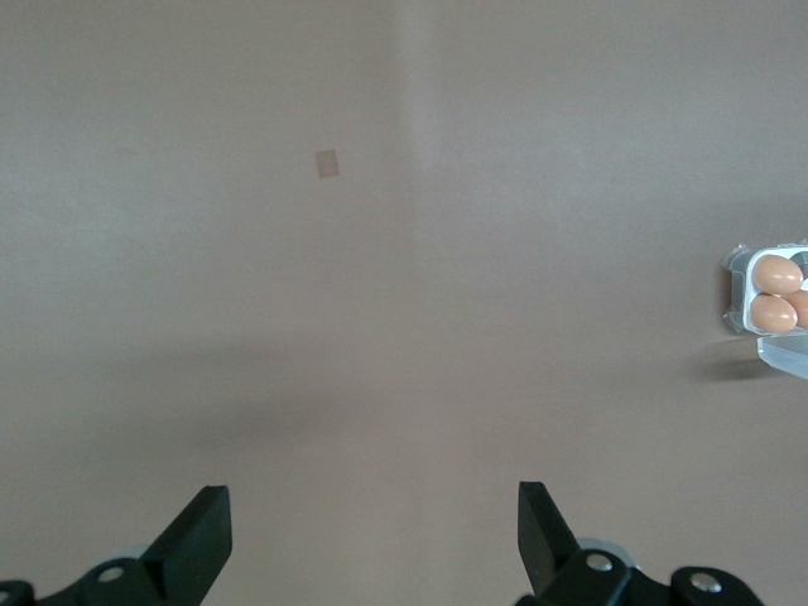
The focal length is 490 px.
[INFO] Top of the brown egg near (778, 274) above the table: 5.1 cm
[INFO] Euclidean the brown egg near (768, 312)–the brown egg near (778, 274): 4.5 cm
